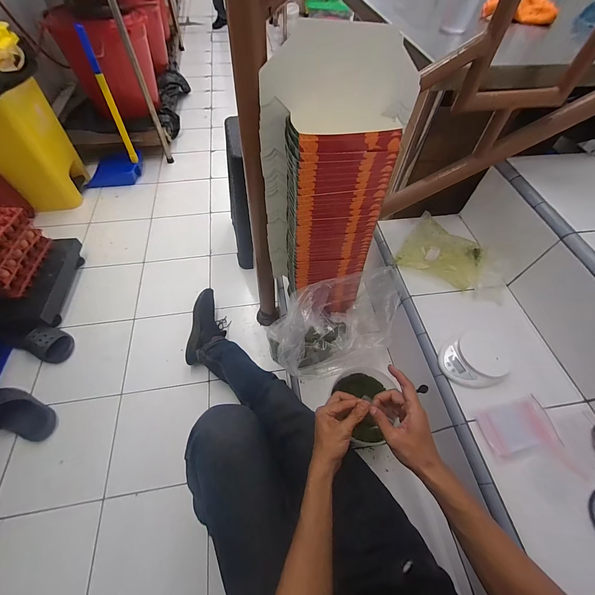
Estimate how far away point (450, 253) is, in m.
0.71
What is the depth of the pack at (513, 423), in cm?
53.1
